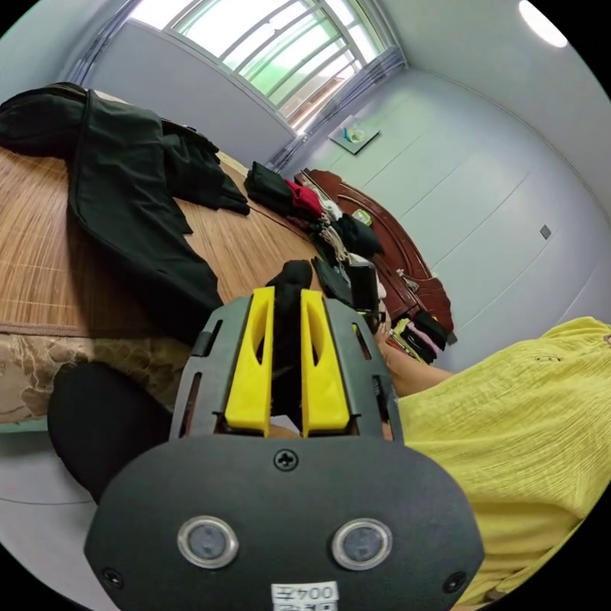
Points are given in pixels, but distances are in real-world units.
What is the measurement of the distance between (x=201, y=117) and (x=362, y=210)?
7.355 feet

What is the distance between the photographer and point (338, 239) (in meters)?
1.680

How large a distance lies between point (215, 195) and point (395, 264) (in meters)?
1.951

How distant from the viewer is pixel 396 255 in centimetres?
215.6

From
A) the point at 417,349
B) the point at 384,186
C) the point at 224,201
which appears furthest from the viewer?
the point at 384,186

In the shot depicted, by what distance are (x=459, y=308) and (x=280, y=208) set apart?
6.619ft

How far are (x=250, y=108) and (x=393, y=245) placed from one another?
7.980 feet

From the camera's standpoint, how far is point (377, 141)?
2353 millimetres

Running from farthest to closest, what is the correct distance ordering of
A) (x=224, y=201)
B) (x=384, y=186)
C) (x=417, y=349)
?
(x=384, y=186)
(x=417, y=349)
(x=224, y=201)

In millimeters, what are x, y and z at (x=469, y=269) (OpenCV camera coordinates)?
(1748, -351, 1868)

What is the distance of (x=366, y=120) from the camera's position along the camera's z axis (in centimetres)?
242.0

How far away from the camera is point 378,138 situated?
2336 mm

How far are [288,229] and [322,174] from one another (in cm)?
184.8

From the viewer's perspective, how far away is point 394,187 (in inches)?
88.80

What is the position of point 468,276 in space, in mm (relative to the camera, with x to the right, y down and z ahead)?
(1736, -281, 1877)

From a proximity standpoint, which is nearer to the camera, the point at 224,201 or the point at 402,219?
the point at 224,201

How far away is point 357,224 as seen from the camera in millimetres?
1703

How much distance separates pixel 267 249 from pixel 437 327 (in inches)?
61.97

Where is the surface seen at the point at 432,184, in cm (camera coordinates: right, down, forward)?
(152.8, -138.0, 201.7)

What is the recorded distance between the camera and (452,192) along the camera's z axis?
1908 millimetres

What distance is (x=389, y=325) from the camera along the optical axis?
1804 millimetres

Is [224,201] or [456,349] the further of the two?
[456,349]
